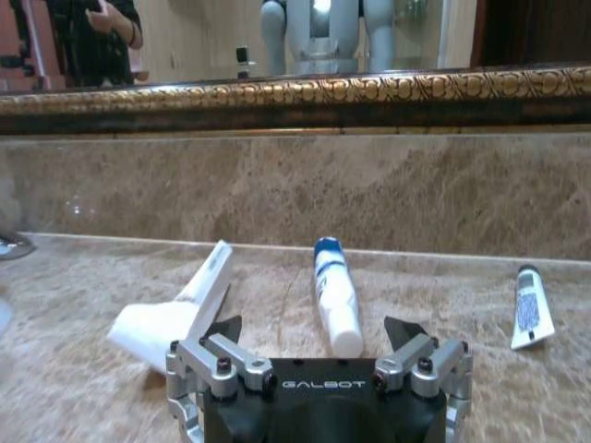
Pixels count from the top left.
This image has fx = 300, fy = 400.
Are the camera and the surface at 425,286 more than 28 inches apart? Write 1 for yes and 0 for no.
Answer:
0
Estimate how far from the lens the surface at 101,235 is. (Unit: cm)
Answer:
Maybe 49.9 centimeters.
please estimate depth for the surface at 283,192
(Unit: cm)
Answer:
42.6 centimeters from the camera.
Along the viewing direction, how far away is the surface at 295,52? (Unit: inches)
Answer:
It's about 43.0 inches away.
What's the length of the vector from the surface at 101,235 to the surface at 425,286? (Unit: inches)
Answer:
Best guess: 19.8 inches.
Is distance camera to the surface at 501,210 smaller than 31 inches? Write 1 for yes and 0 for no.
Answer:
1
